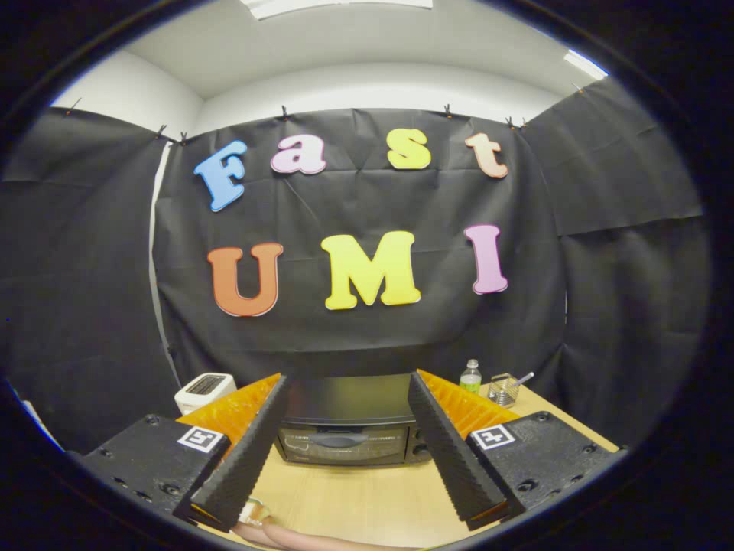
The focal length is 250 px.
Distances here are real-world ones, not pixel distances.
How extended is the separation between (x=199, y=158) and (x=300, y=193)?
0.72 m

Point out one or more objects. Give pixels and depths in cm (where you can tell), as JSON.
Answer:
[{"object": "wooden table", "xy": [357, 497]}, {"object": "toaster oven", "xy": [349, 429], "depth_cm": 36.6}]

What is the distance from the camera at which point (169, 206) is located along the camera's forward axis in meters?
0.90

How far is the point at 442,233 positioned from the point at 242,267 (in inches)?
32.47

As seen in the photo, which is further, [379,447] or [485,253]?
[485,253]

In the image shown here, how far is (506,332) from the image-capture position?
896mm

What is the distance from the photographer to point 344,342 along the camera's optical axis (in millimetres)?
884

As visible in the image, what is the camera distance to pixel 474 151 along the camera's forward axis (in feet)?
3.21

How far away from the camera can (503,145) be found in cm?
97.1

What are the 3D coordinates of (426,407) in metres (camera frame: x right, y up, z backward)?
(0.031, -0.076, -0.105)

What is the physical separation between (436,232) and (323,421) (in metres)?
0.85

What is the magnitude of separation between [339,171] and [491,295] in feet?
2.87

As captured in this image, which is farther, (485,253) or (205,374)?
(485,253)

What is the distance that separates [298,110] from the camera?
3.302ft

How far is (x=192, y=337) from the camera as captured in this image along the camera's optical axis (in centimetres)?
83.4

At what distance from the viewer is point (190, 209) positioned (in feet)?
3.06

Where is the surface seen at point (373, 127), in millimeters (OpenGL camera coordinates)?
(47, 822, -986)

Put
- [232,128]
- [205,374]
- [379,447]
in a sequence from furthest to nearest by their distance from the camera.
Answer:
1. [232,128]
2. [205,374]
3. [379,447]
